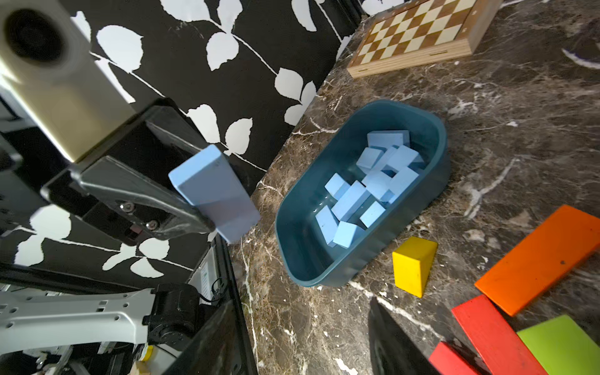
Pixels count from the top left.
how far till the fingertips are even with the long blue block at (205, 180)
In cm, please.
about 4.0 cm
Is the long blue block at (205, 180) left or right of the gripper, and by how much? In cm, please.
5.0 cm left
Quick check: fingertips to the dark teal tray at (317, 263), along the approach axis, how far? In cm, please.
about 18.3 cm
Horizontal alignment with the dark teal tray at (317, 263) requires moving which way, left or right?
right
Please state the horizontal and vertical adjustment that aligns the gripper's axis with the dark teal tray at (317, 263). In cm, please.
3.0 cm right and 14.9 cm down
